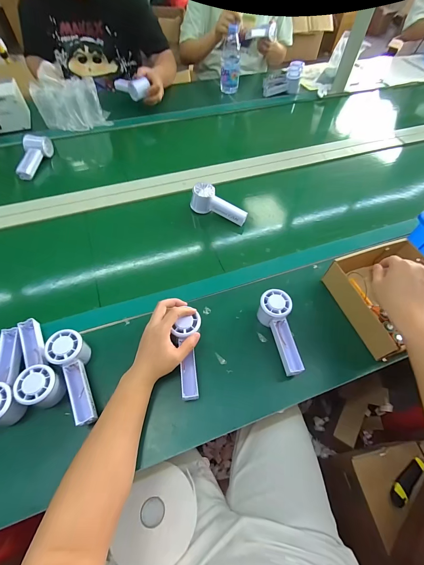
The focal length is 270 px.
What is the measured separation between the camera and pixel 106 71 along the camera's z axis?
1.231m

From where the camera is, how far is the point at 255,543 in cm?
43.6

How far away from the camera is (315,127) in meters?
1.336

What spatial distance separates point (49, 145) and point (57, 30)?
68.5cm

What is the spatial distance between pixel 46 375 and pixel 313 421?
1081 millimetres

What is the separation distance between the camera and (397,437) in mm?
1004

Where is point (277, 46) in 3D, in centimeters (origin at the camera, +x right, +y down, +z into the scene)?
(33.8, -120.9, 138.4)

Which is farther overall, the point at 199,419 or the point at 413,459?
the point at 413,459

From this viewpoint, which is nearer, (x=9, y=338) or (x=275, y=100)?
(x=9, y=338)

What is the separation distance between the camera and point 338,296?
56.0 centimetres

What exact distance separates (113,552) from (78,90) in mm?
1154

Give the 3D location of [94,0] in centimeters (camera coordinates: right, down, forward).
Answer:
(-46.5, -111.1, 106.4)

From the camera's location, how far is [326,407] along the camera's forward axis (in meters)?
1.140

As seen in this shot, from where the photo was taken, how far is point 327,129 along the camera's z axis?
128.2cm

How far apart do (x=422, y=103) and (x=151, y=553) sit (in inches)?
90.62

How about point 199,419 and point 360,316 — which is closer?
point 199,419

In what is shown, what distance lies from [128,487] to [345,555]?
43.3cm

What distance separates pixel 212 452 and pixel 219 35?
1.694 meters

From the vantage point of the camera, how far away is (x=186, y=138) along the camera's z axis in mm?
1302

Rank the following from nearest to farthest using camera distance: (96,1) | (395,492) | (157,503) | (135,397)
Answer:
(135,397)
(157,503)
(395,492)
(96,1)

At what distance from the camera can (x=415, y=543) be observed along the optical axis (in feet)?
2.038

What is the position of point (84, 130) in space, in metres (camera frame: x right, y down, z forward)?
(-0.439, -0.524, 0.930)

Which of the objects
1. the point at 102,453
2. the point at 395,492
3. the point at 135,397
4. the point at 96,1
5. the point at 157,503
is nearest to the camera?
the point at 102,453
